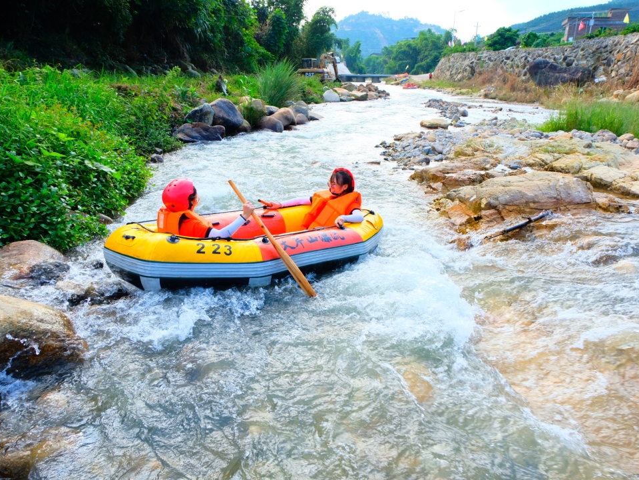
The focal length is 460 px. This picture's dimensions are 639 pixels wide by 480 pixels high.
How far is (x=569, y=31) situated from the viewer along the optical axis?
44.3 metres

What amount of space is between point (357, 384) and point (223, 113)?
8625 mm

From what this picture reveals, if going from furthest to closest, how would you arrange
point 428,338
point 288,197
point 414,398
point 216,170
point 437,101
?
point 437,101 > point 216,170 > point 288,197 > point 428,338 > point 414,398

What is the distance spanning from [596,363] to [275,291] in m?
2.24

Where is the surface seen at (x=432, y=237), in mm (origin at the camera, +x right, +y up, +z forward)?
(1201, 25, 4839)

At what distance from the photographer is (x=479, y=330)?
307 centimetres

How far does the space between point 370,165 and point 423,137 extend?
2.65 m

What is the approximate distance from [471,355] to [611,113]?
323 inches

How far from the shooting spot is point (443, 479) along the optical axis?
1.98 meters

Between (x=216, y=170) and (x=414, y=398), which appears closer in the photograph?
(x=414, y=398)

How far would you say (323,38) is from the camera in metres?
29.9

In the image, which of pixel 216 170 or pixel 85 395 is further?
pixel 216 170

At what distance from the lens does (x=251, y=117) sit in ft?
36.1

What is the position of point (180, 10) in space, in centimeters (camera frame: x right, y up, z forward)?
(-401, 663, 1319)

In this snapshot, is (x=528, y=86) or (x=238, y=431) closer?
(x=238, y=431)

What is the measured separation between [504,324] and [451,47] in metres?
50.5

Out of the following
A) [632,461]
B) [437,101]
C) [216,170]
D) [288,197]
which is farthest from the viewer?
[437,101]

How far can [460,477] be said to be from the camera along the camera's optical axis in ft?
6.56

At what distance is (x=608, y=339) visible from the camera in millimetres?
2797

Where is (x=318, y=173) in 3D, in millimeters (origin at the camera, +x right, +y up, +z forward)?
(-15, 1085, 7383)

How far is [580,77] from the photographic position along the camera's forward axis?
57.9 ft

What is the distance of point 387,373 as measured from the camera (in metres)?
2.65

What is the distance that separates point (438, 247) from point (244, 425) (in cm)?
288
